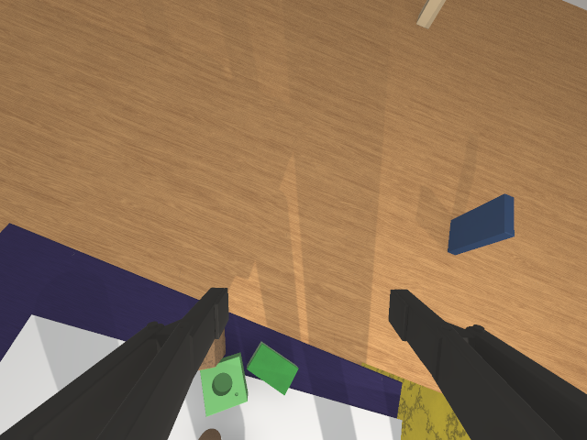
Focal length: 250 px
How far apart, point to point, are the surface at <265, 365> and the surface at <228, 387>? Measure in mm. 67 mm.
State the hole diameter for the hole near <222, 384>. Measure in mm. 31 mm.
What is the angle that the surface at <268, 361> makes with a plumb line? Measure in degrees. 90 deg.
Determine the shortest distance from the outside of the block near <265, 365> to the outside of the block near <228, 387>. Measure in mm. 7 mm.
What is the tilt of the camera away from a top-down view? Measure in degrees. 24 deg.
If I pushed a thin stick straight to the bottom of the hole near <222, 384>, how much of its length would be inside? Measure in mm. 24 mm.
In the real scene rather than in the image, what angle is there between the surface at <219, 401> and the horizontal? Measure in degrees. 0 deg.
